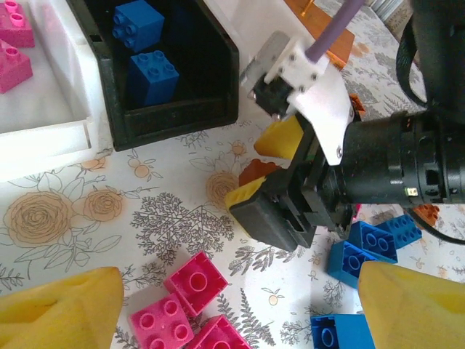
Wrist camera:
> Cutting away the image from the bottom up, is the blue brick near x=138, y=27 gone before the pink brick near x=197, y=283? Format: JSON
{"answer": "no"}
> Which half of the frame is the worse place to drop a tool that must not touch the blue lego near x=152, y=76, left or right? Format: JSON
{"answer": "left"}
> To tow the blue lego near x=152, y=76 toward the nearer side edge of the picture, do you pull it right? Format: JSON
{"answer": "no"}
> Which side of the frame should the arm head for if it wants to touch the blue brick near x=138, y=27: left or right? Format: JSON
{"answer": "left"}
